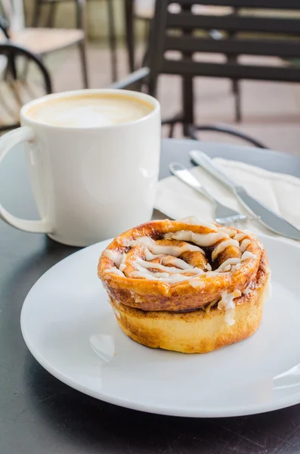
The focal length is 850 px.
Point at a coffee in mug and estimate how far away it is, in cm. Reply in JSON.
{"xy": [90, 110], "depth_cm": 58.2}
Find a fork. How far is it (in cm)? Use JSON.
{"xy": [219, 208], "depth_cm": 58.2}
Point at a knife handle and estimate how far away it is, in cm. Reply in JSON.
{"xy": [211, 169], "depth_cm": 63.8}
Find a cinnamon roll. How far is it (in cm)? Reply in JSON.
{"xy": [186, 284], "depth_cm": 42.3}
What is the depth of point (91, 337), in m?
0.444
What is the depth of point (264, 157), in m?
0.682
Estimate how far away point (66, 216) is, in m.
0.548
